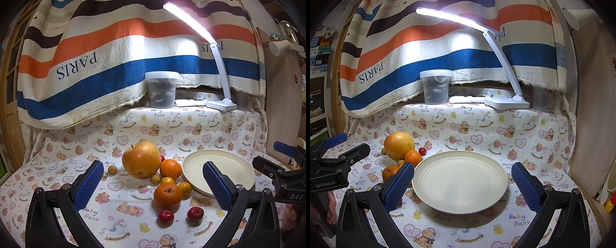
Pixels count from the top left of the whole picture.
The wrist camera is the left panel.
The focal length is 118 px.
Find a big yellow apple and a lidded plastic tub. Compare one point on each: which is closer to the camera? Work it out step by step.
Big yellow apple: at (141, 159), depth ≈ 22.0 cm
Lidded plastic tub: at (162, 90), depth ≈ 31.9 cm
Comparison: 22.0 < 31.9
Closer to the camera: big yellow apple
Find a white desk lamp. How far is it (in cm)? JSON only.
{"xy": [220, 103], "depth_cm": 33.9}
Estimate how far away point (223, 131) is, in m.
0.355
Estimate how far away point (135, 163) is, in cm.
21.9
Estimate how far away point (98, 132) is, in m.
0.325
